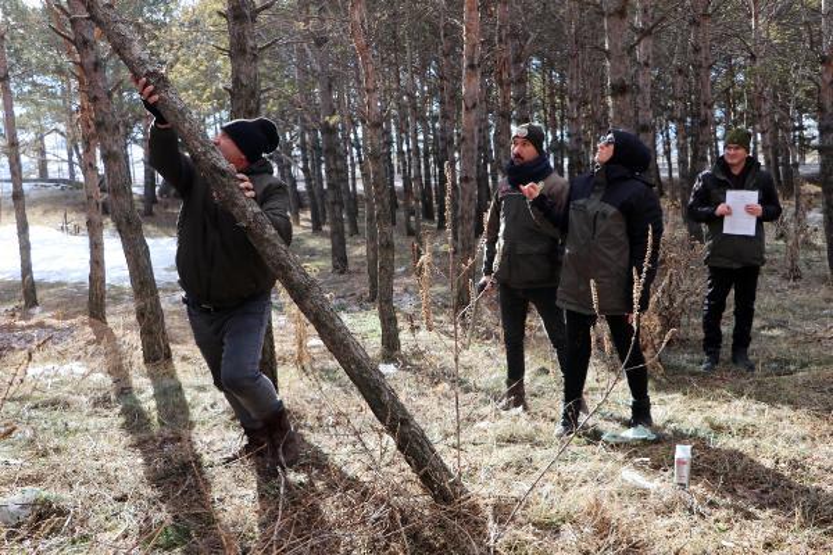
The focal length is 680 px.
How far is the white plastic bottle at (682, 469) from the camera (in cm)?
313.1
